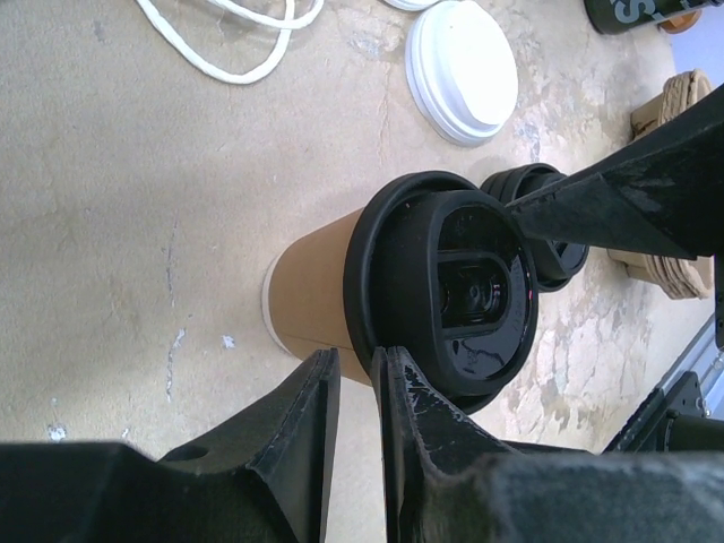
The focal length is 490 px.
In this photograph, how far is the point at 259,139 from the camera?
0.780ft

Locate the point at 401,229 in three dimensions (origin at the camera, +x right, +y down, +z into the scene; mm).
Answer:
(13, -13, 154)

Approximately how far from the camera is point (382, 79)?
0.29m

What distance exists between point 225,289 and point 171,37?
0.11 meters

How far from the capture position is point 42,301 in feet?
0.60

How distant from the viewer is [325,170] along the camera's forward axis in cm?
26.0

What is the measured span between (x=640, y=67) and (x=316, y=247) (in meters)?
0.50

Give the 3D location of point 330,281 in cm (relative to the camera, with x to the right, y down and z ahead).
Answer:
(-1.0, 0.3, 16.7)

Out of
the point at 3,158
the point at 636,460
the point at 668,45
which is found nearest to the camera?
the point at 636,460

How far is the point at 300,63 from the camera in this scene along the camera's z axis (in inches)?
9.99

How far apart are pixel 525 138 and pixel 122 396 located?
0.32m

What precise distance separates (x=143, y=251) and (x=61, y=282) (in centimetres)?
3.1

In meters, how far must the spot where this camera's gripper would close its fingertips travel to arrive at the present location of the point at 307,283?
0.05

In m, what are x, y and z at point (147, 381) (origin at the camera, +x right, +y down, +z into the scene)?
(-0.087, 0.045, 0.202)

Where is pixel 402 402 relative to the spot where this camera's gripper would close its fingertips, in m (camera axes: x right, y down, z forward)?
(0.008, 0.000, -0.050)

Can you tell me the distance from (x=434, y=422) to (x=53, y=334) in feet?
0.53

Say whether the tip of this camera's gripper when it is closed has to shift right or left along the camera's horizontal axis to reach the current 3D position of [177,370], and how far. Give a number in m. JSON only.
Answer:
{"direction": "left", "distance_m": 0.078}

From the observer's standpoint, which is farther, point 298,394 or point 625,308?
point 625,308

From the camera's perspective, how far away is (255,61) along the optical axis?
23.8cm

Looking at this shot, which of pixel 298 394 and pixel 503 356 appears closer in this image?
pixel 298 394

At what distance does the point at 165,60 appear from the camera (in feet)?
0.70

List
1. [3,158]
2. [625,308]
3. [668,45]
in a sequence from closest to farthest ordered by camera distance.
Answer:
1. [3,158]
2. [625,308]
3. [668,45]

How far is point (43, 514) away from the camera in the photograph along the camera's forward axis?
3.1 centimetres

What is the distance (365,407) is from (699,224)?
0.18m

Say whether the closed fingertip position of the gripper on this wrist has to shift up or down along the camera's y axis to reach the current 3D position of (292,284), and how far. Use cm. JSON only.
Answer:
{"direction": "up", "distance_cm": 2.1}

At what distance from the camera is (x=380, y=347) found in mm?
148

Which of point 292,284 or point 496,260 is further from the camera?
point 292,284
